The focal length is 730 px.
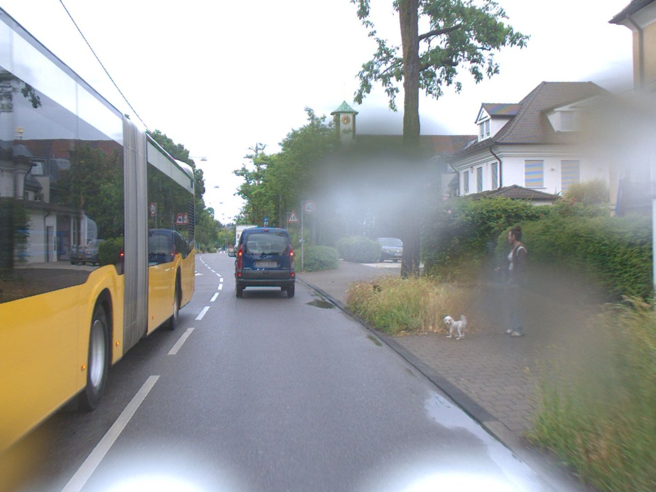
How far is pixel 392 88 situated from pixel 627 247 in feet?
22.4

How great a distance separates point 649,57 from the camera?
893 inches

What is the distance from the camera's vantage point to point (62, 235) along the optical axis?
5.43 meters

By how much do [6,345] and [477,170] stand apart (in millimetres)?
41526

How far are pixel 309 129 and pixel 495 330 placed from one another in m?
26.4

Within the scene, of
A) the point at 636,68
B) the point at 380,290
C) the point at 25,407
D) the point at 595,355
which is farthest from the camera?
the point at 636,68

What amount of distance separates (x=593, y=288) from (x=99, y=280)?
9667mm

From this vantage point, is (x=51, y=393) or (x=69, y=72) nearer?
(x=51, y=393)

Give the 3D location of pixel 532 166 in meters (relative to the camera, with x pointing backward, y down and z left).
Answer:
(-39.55, -4.06, -10.98)

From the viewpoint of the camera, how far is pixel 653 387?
4566mm

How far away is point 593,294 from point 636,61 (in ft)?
42.5

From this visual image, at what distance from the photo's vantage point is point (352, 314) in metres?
15.2

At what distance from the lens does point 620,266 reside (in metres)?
12.3

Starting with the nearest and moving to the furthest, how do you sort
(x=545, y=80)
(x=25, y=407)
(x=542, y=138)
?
(x=25, y=407), (x=542, y=138), (x=545, y=80)

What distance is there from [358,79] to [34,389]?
1334cm

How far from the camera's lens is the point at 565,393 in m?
5.30

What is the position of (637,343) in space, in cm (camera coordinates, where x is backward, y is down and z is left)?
(-486, 61, -202)

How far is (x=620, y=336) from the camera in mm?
5001

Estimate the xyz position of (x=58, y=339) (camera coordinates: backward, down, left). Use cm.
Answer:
(-501, 62, 188)

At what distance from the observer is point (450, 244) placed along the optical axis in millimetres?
25108

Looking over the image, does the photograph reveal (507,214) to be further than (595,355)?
Yes

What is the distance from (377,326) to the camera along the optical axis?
481 inches
